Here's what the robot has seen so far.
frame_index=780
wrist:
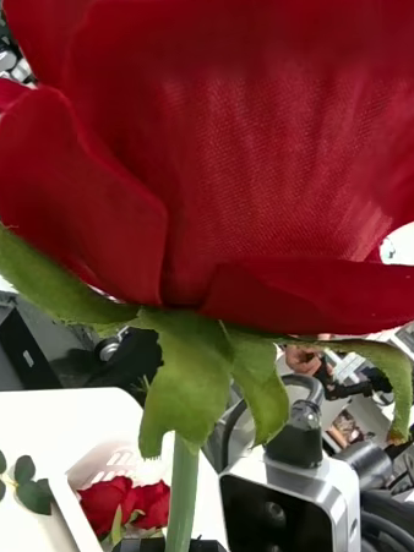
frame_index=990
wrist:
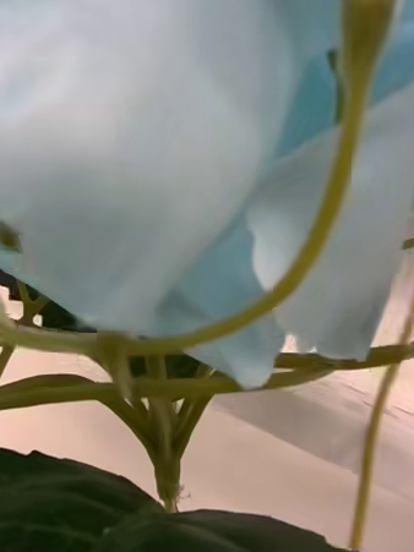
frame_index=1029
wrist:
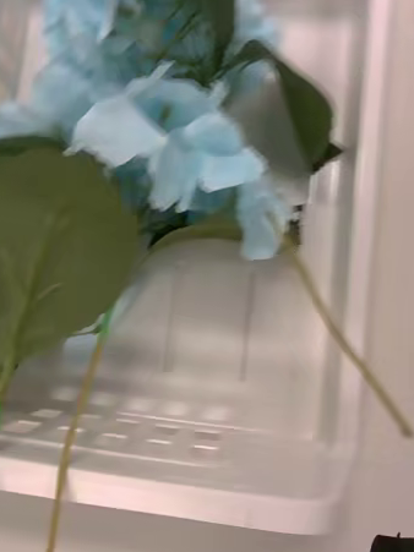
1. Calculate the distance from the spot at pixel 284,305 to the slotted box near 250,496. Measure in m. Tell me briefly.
roughly 0.15 m
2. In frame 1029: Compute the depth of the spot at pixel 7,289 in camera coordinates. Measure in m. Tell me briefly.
Roughly 0.19 m.
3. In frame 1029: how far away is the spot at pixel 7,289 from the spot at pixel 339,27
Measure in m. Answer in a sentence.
I'd say 0.30 m.
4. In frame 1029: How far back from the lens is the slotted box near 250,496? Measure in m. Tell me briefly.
Depth: 0.20 m.
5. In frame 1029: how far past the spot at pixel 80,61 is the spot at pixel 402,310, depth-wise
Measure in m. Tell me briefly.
0.07 m, approximately.
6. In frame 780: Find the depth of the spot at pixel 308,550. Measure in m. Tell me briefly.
0.15 m from the camera.
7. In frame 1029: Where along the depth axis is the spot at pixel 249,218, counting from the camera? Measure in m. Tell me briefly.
Roughly 0.24 m.
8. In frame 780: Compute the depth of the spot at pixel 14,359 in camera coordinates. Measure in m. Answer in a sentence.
Its depth is about 2.20 m.
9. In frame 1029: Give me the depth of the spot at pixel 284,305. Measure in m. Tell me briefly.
0.32 m.
